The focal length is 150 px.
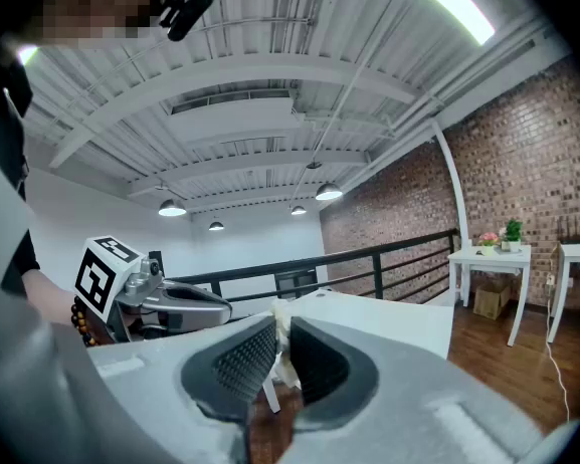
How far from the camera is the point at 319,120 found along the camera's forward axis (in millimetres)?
1833

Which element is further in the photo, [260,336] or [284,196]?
[284,196]

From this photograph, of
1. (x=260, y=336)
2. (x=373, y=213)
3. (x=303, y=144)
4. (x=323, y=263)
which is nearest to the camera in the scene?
(x=260, y=336)

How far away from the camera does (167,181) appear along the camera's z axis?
8.285ft

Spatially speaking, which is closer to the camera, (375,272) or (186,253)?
(375,272)

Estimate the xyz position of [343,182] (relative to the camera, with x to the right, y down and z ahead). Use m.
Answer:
(1.593, -1.501, 4.391)

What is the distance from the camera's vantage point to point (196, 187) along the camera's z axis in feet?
12.26

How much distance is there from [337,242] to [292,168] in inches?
117.82

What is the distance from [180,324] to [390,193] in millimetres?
3526

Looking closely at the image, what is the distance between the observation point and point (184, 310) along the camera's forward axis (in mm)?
134

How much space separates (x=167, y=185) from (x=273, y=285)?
4.40 meters

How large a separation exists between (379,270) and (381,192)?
7.952 ft

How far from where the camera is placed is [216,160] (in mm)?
2691

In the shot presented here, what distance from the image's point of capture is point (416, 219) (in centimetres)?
224.7

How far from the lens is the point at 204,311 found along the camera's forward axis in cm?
14.7

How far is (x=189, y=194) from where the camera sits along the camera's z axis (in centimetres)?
403.2

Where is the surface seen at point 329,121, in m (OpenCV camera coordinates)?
(0.555, -1.568, 1.890)
